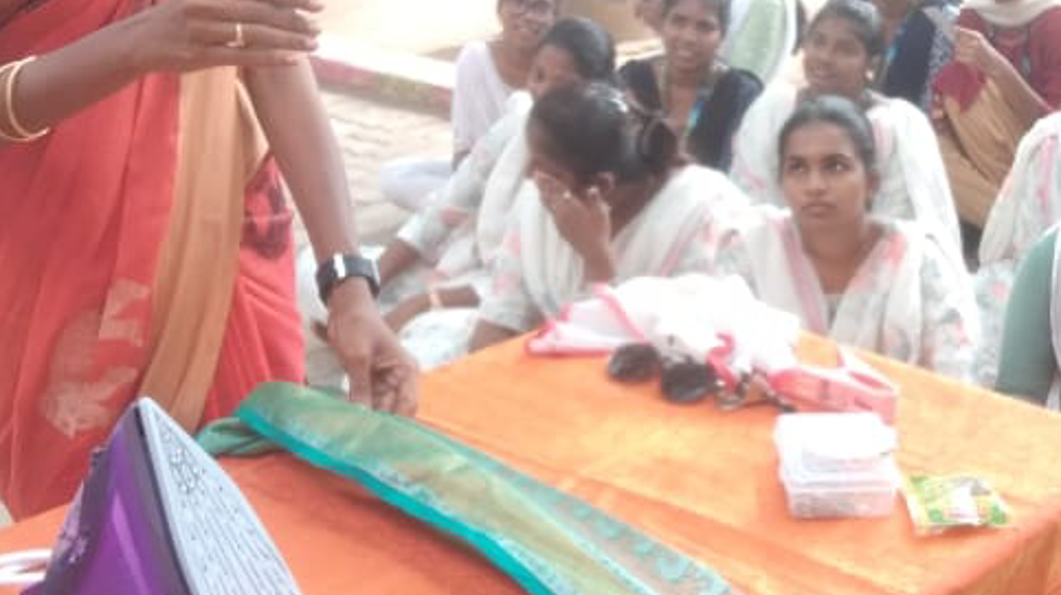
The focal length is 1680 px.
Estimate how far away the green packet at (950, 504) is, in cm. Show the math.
Opposite edges: (905, 508), (1003, 500)
Real span: about 9.6 cm
Span in pixels = sqrt((1003 - 905)^2 + (508 - 500)^2) = 98 px
Distance from the camera = focal length * real span / span in pixels = 1680 * 9.6 / 98 = 164.6 cm
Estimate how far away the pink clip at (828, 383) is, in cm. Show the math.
Opposite edges: (758, 378), (898, 395)
Real span: about 15.6 cm
Span in pixels = sqrt((898 - 758)^2 + (395 - 378)^2) = 141 px
Distance from the camera = focal length * real span / span in pixels = 1680 * 15.6 / 141 = 185.9 cm
